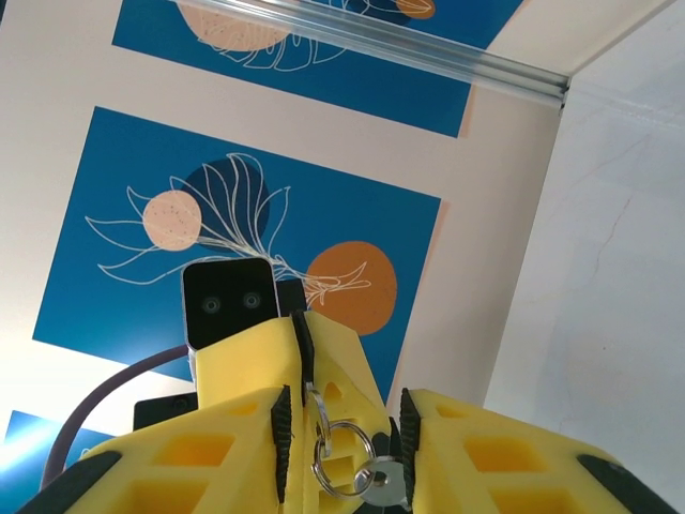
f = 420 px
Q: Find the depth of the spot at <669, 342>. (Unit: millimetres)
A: Somewhere near 338mm.
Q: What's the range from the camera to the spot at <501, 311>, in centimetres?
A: Its depth is about 72.0cm.
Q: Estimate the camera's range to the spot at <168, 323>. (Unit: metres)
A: The spot at <168, 323> sits about 0.710m away.
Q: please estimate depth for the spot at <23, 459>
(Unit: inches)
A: 27.7in, roughly.
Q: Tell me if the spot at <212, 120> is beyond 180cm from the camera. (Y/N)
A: N.
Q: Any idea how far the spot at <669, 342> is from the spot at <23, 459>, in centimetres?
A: 92.4cm or so.
